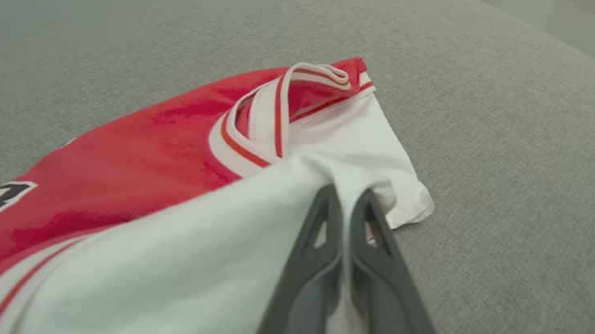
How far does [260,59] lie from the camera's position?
0.324 meters

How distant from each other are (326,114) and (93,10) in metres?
0.536

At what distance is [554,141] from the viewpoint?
1.000ft

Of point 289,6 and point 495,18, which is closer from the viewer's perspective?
point 289,6

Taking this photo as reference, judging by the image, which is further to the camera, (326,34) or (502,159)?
(326,34)

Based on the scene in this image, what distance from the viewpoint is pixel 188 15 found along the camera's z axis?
14.73 inches

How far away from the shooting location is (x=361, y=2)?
16.99 inches

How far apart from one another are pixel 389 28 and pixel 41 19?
510mm

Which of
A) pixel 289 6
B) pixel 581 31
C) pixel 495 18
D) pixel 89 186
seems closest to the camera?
pixel 89 186

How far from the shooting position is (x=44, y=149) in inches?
9.36

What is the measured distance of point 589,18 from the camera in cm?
159.4

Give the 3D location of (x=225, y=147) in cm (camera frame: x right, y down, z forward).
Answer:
(-3.6, -1.0, 20.2)

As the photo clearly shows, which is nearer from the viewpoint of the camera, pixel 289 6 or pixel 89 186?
pixel 89 186

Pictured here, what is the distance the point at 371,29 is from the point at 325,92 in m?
0.154

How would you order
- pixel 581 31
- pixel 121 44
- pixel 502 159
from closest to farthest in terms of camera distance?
pixel 502 159 → pixel 121 44 → pixel 581 31

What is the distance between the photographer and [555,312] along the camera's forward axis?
0.208 meters

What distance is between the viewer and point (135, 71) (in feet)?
0.981

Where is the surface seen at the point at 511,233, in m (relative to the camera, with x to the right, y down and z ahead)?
(0.134, 0.041, 0.235)

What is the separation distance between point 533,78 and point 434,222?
0.763 ft

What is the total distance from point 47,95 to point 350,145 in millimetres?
203

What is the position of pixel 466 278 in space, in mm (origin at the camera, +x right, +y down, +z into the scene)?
(93, 62, 209)

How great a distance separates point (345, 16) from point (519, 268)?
0.291 metres

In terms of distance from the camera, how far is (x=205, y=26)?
1.175 ft
